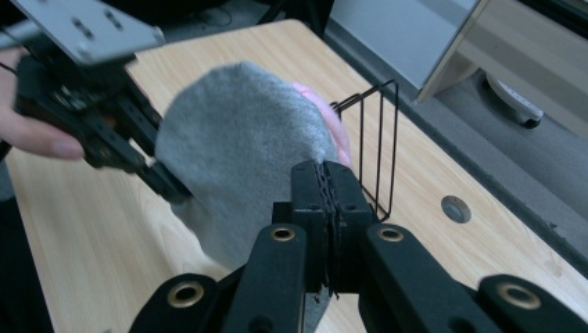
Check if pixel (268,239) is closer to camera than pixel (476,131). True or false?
True.
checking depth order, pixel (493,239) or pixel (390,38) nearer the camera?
Pixel (493,239).
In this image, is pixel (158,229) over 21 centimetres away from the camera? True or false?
True.
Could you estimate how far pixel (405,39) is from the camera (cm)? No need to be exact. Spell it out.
One hundred fifty-one centimetres.
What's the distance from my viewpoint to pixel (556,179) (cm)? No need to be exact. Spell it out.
One hundred forty-three centimetres.
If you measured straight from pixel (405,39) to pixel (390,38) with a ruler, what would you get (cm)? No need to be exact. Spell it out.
Nine centimetres.
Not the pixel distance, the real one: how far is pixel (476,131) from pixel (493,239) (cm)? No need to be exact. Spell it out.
One hundred twenty-nine centimetres.
